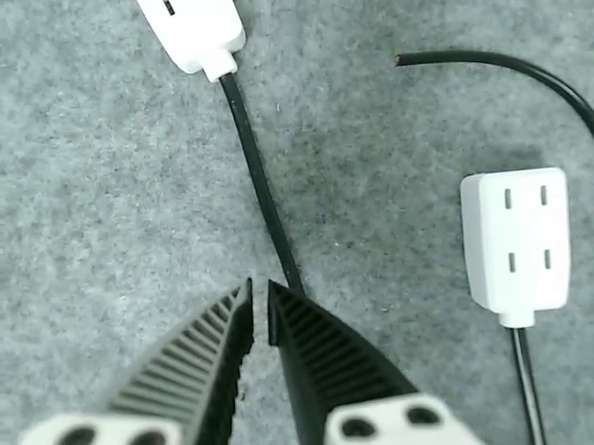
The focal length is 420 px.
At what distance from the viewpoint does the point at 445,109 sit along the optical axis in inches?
6.09

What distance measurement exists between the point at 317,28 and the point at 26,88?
0.103m

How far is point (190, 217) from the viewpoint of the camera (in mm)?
153

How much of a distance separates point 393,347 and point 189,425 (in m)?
0.107

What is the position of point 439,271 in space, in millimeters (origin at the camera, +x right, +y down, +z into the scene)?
(57, 20, 160)

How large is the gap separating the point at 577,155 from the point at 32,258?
0.204 m

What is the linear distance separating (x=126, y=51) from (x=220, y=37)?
0.108 feet

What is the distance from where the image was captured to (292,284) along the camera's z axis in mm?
156

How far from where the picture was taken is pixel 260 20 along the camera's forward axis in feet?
0.490

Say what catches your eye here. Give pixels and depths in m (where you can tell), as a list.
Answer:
- black cord (255,177)
- white connector (190,31): 0.137 m

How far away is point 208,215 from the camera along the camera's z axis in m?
0.153

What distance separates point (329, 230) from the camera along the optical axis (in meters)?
0.158

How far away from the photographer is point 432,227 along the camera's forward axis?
158mm

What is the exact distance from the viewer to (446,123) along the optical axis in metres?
0.155

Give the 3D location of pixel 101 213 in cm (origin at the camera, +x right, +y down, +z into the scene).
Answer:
(-6.7, -0.2, 15.2)
